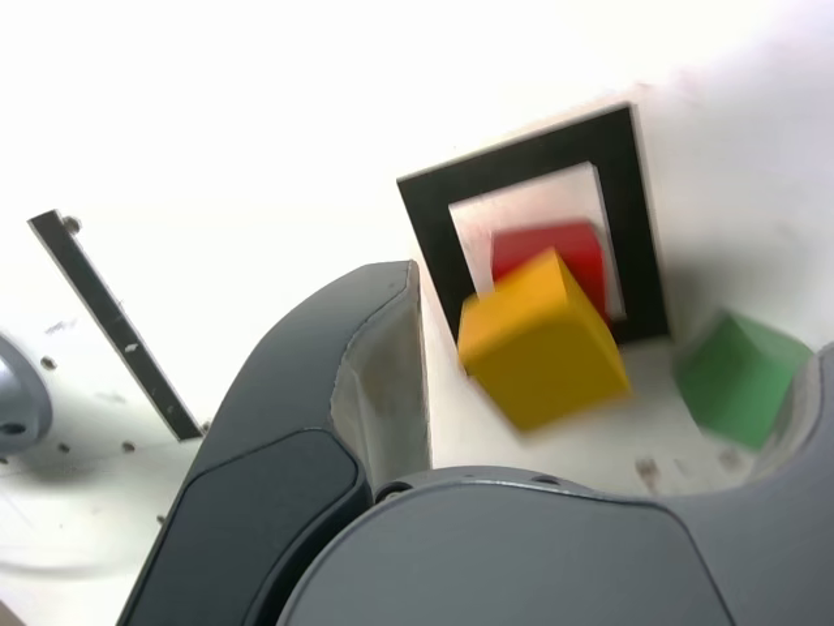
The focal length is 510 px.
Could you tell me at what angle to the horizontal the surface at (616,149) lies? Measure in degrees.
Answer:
about 0 degrees
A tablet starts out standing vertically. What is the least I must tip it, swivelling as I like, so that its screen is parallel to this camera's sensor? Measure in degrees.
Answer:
about 61 degrees
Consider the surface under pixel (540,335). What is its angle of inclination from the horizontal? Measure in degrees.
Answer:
about 2 degrees
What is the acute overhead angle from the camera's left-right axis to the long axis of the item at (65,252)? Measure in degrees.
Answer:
about 69 degrees
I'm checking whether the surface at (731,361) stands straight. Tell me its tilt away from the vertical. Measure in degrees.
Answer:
about 0 degrees
